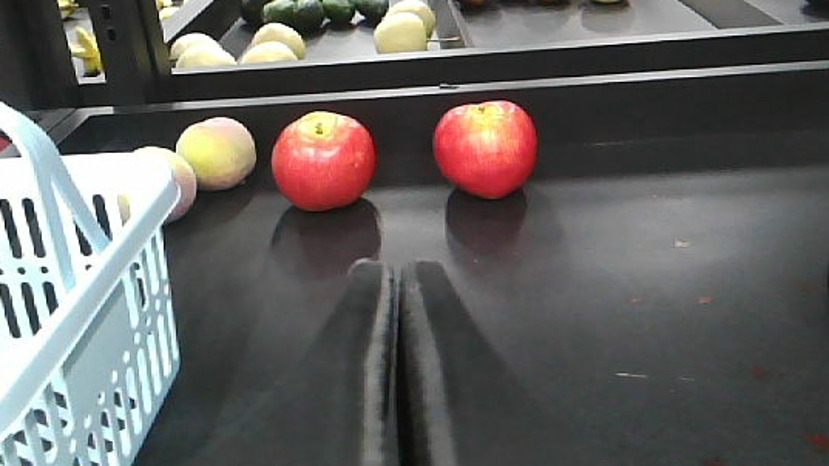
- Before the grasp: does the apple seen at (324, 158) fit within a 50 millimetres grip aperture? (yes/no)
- No.
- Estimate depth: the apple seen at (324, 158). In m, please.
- About 0.700 metres.
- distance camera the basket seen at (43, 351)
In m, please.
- About 0.327 metres.
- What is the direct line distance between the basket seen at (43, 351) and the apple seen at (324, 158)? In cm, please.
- About 38.8 centimetres.
